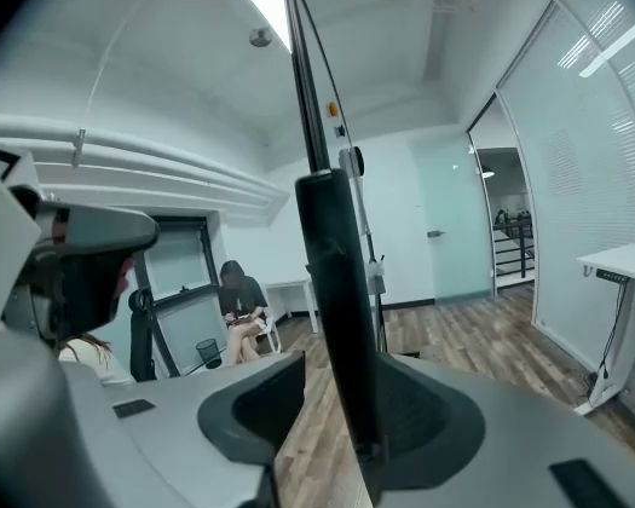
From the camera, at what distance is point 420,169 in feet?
6.972

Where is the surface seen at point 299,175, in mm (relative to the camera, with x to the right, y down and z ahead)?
(-303, -1250, 2834)

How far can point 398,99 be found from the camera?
2.137 meters

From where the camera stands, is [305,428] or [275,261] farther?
[275,261]

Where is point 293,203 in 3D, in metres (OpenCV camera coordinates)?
(-0.398, -0.814, 2.931)

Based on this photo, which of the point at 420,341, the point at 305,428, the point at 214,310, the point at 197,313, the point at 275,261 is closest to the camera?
the point at 305,428

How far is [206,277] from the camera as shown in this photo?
224.3 centimetres

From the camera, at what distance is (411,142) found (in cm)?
213.0

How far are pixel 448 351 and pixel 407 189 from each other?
6.571 feet

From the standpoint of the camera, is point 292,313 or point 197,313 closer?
point 197,313

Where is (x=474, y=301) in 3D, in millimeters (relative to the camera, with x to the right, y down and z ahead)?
(2130, 641, 1923)

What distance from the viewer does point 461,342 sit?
1.279m

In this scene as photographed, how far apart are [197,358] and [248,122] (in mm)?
3488

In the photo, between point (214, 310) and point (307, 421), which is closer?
point (307, 421)

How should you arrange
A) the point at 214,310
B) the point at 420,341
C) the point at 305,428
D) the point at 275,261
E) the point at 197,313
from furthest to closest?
1. the point at 275,261
2. the point at 214,310
3. the point at 197,313
4. the point at 420,341
5. the point at 305,428

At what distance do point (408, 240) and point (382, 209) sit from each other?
21.39 inches

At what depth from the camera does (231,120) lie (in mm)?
2379

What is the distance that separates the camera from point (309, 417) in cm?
100.9

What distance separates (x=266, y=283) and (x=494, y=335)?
2.714 m

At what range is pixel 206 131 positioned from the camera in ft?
6.440

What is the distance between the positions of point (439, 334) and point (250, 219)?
2913mm

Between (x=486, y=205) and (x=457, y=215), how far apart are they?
45.5 cm

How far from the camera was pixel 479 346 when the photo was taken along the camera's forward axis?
1.129 metres
